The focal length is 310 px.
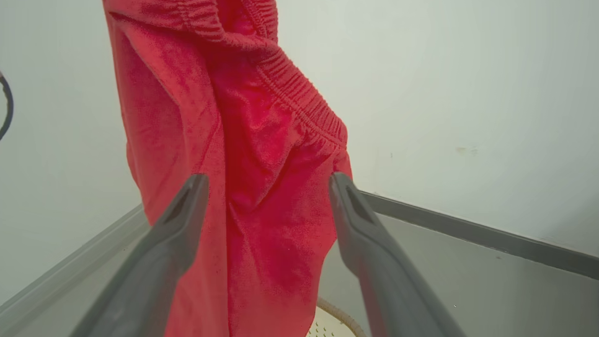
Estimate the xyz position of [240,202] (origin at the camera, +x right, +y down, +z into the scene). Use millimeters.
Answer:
(-31, 17, 156)

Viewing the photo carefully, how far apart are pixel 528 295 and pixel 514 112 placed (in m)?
0.33

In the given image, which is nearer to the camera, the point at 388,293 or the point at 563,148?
the point at 388,293

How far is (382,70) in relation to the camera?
1.822ft

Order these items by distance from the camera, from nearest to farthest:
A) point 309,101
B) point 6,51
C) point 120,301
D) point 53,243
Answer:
point 120,301
point 309,101
point 6,51
point 53,243

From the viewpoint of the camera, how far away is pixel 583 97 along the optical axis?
1.376 ft

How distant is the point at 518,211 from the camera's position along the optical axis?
1.802 ft

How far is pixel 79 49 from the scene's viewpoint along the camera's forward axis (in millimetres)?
544

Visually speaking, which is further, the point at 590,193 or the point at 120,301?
the point at 590,193

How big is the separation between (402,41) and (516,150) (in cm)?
25.7

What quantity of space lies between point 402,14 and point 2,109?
2.247 feet

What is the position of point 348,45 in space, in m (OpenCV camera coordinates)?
(0.091, -0.228, 0.566)

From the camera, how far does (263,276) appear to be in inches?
6.69

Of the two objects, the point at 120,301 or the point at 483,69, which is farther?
the point at 483,69

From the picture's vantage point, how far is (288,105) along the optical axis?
14.5 centimetres

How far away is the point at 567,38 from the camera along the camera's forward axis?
1.304ft

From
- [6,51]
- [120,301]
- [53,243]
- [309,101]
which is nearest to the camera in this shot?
[120,301]

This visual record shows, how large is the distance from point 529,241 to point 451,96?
1.013ft

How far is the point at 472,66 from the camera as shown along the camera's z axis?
1.562 feet

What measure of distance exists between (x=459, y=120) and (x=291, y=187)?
18.37 inches

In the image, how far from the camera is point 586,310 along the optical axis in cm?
50.0

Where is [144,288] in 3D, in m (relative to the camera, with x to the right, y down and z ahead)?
(-0.035, 0.027, 0.064)

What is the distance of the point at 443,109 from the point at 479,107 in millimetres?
53
